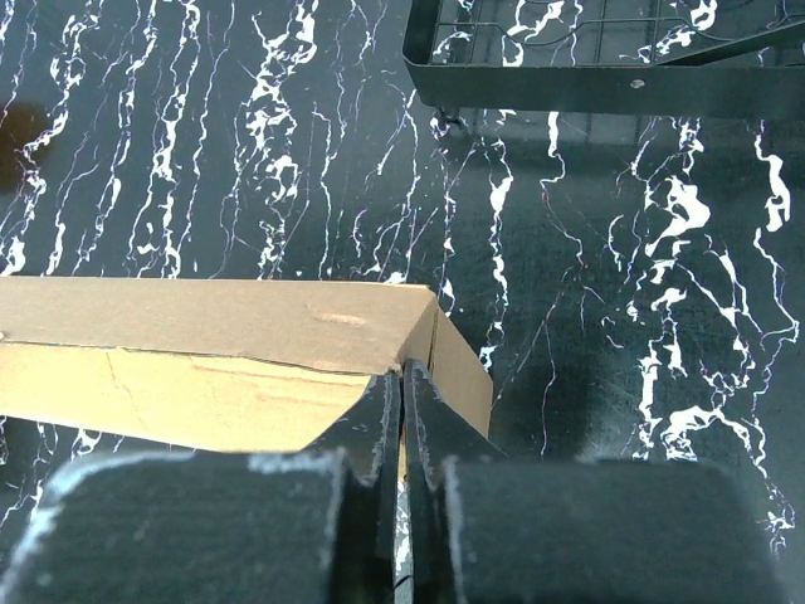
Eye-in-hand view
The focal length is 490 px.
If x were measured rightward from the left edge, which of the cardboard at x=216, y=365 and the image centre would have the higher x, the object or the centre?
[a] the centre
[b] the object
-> a
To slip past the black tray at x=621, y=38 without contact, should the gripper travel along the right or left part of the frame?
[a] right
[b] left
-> b
